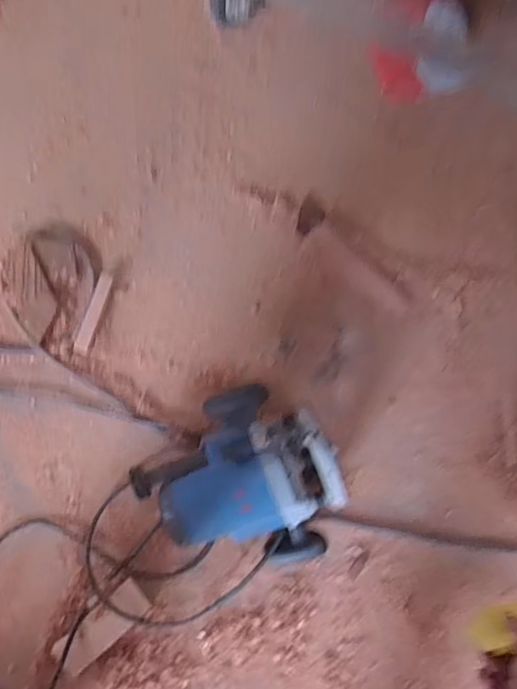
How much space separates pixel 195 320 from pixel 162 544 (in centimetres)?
36.9

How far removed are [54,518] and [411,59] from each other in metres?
1.03

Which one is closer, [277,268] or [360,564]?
[360,564]

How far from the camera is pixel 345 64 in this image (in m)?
0.92

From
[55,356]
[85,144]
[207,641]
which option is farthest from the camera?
[85,144]

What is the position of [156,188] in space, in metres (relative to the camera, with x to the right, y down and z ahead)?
(-0.188, -0.289, 0.878)

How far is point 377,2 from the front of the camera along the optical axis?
0.90 m

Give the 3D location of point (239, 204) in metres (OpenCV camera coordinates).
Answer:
(-0.035, -0.255, 0.865)

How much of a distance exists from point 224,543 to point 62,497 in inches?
10.70

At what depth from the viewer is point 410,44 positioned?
2.957 feet

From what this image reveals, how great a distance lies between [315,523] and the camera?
0.75 metres

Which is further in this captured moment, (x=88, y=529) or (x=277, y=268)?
(x=277, y=268)

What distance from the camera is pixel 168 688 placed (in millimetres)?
702

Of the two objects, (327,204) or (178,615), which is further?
(327,204)

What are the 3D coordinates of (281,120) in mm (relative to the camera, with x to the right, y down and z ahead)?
(43, -425, 902)

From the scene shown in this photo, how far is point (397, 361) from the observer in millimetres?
798

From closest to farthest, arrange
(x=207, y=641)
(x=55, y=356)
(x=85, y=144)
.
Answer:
(x=207, y=641), (x=55, y=356), (x=85, y=144)

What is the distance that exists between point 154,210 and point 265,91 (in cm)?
32.1

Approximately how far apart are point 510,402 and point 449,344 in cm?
13.6

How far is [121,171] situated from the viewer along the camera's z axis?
886 mm

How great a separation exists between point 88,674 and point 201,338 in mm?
531

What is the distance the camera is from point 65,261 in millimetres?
835

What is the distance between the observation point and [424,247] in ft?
2.75
